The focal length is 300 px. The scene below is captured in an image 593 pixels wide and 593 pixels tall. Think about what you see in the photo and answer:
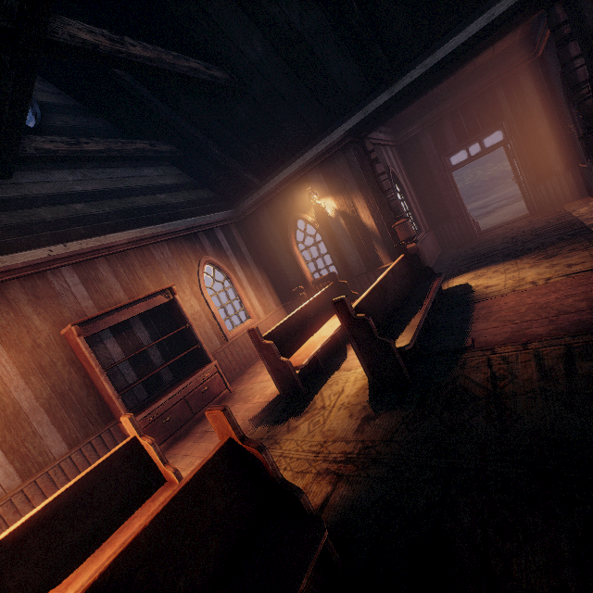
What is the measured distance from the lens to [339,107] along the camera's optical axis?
6418mm

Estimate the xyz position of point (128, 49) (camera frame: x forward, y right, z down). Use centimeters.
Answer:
(428, -243, -356)

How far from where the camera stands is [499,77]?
7.82 metres

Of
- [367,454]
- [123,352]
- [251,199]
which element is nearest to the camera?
[367,454]

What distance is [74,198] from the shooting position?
5926 mm

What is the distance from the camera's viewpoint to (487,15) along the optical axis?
15.6ft

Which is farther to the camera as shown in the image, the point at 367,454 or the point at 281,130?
the point at 281,130

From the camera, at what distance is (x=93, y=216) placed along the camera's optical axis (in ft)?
20.0

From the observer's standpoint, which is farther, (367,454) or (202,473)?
(367,454)

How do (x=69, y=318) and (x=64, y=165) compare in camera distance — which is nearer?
(x=69, y=318)

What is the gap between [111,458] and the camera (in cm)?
291

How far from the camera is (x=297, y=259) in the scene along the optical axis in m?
8.44

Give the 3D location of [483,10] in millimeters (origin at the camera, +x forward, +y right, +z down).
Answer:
(4879, 3072, -4704)

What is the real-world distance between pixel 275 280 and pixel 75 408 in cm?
578

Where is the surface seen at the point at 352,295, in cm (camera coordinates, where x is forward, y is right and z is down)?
(688, 130, -3)

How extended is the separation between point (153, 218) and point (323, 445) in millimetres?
6369

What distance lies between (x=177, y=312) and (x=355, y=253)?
4470mm

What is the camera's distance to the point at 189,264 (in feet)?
24.2

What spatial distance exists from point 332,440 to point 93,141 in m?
7.03

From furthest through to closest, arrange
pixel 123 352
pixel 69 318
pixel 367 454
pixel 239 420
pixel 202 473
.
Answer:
pixel 123 352 → pixel 69 318 → pixel 239 420 → pixel 367 454 → pixel 202 473

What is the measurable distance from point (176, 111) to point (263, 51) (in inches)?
93.8

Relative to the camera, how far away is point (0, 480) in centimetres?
415

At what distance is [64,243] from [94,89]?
3.51 metres
